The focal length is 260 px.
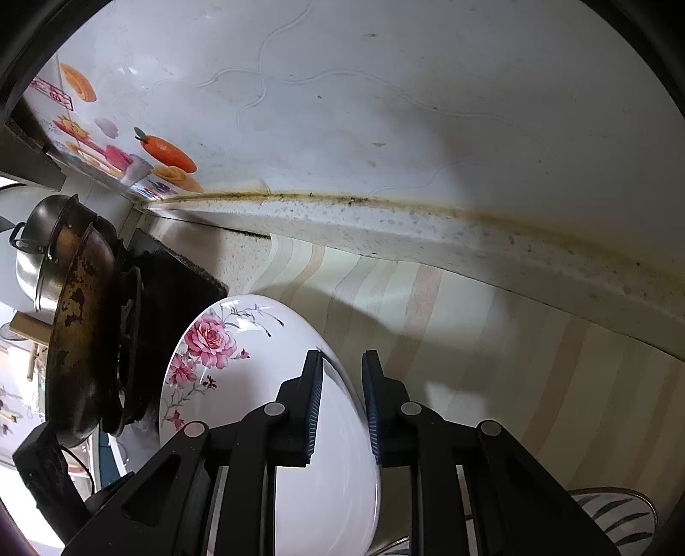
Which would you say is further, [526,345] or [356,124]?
[526,345]

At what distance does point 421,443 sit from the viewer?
0.060 m

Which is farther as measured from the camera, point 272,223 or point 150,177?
point 150,177

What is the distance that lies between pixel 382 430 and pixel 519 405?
73 millimetres

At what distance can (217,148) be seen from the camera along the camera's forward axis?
4.67 inches

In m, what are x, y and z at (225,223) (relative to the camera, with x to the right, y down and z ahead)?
(-0.117, -0.066, 0.241)

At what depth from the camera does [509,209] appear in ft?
0.253

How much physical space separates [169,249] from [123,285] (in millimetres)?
129

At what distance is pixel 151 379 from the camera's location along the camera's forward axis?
23.3 cm

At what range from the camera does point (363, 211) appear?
0.120 metres

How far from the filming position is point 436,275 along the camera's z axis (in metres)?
0.127

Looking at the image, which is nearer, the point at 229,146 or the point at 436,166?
the point at 436,166

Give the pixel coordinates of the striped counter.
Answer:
[492,342]

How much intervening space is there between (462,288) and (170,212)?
0.417 metres

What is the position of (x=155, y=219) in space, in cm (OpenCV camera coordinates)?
(-44.4, -16.7, 49.7)

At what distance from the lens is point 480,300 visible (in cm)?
11.5

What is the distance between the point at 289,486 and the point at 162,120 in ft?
0.771

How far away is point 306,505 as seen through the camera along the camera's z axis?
12.2 cm
